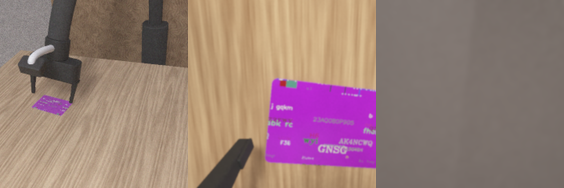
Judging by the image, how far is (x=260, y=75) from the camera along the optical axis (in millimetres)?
143

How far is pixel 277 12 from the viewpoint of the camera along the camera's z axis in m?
0.131

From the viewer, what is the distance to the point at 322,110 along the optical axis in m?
0.144

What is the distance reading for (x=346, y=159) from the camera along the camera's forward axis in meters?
0.153

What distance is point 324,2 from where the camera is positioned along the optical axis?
126 mm

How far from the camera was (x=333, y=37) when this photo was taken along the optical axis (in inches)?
5.17

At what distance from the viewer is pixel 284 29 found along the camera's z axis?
133 millimetres

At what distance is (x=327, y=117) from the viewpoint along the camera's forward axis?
5.73 inches
